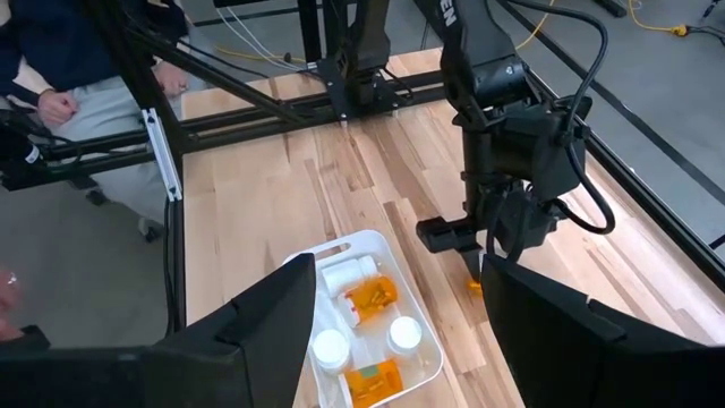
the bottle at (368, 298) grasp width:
4.2 centimeters.
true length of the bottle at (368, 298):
8.2 centimeters.
